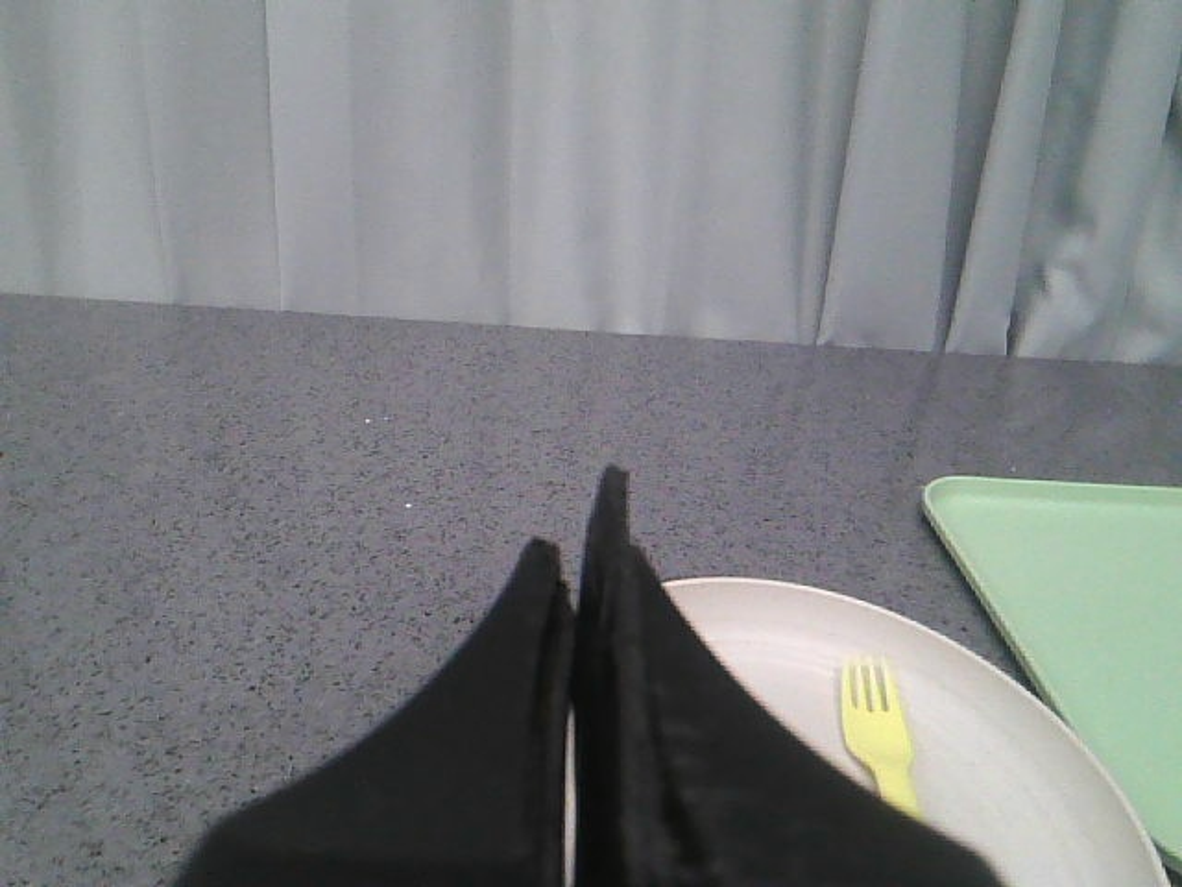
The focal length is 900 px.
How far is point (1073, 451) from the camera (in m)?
0.62
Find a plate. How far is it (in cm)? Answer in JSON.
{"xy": [1007, 780], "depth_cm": 34.6}
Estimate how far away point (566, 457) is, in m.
0.56
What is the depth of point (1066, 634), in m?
0.44
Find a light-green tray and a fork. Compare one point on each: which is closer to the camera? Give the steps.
Light-green tray: at (1073, 564), depth ~ 48.8 cm
Fork: at (876, 734), depth ~ 36.2 cm
Depths: 36.2 < 48.8
Closer to the camera: fork
